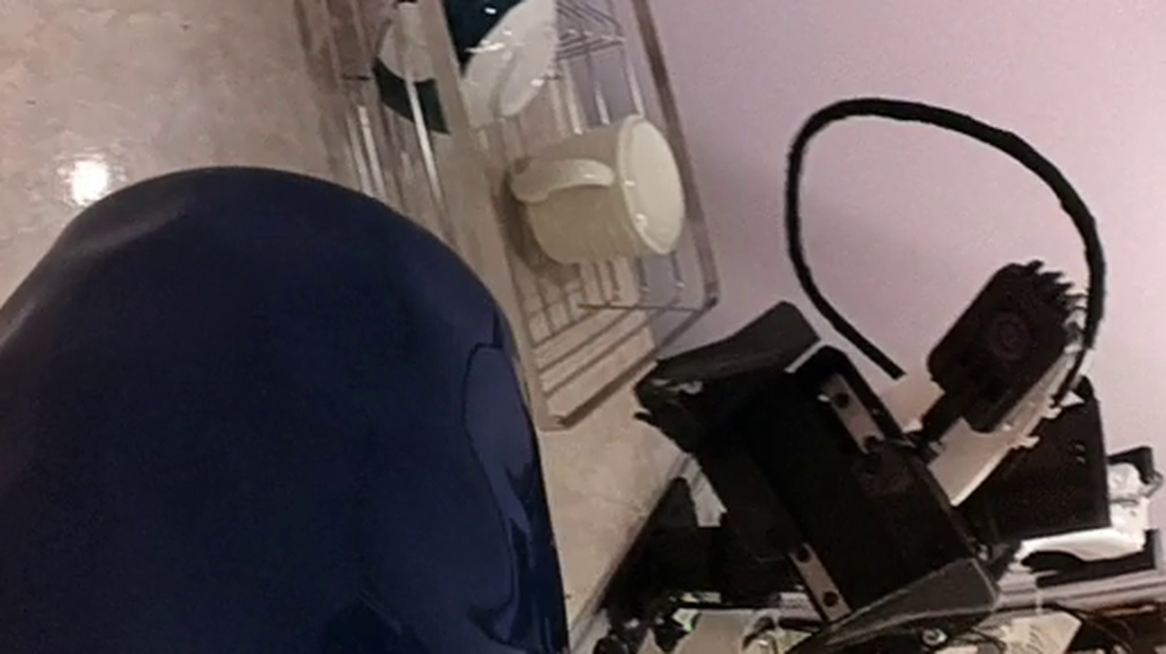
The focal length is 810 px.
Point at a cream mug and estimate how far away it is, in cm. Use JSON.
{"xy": [603, 194], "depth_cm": 53.3}
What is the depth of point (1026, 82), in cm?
62.0
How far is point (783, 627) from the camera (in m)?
0.921
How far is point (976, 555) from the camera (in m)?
0.221
